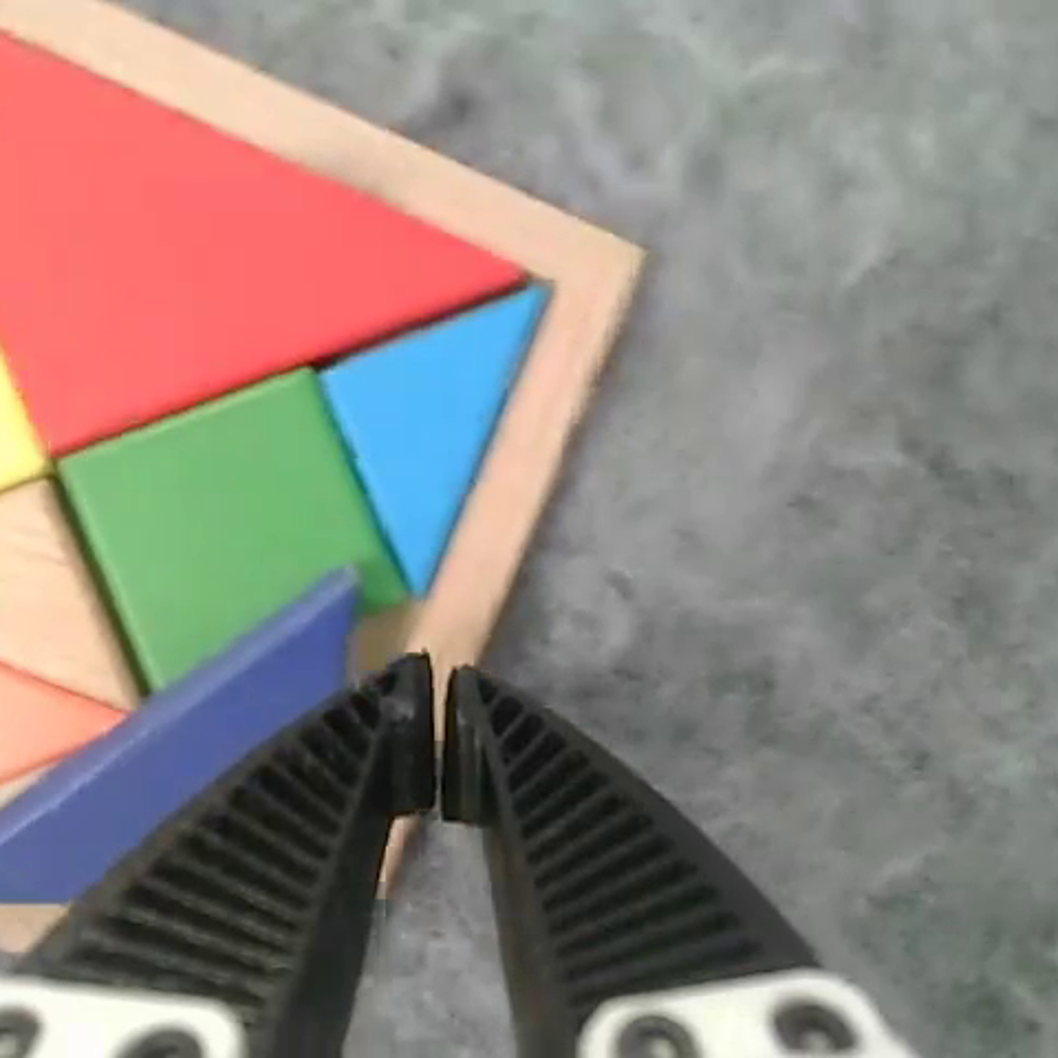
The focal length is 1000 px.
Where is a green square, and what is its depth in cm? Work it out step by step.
Pixel: (225, 519)
Opposite edges: (102, 577), (356, 481)
Size in pixels = √((356 - 102)² + (577 - 481)²) = 272 px
Physical size ≈ 3.6 cm
Distance from the camera = focal length · physical size / size in pixels = 1000 · 3.6 / 272 = 13.2 cm
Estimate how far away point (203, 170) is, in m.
0.137
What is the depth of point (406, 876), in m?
0.150
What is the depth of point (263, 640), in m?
0.129
